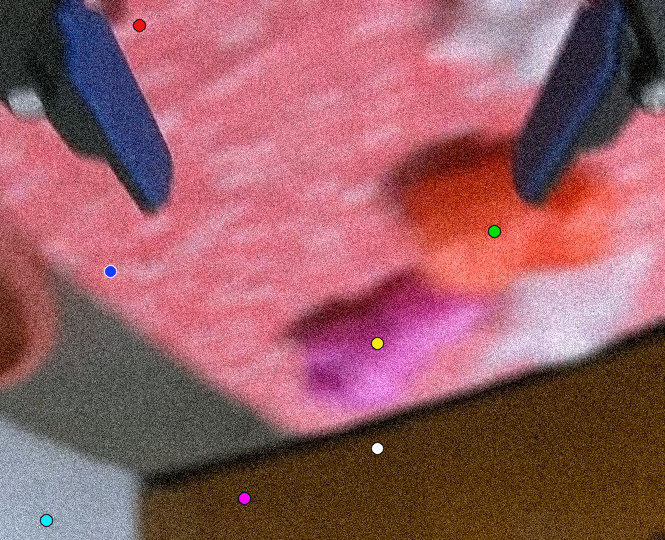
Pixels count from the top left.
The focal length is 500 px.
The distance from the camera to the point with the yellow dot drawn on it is 33.2 centimeters.
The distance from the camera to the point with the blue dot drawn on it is 29.1 centimeters.
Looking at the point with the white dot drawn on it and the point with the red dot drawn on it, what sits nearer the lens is the point with the red dot drawn on it.
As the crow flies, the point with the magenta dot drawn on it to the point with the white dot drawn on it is 54.6 centimeters.
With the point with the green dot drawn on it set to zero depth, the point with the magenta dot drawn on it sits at 148.5 centimeters.
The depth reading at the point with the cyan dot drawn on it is 137.8 centimeters.
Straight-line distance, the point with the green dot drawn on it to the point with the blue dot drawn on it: 22.5 centimeters.
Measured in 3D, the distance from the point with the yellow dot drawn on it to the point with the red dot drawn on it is 24.2 centimeters.
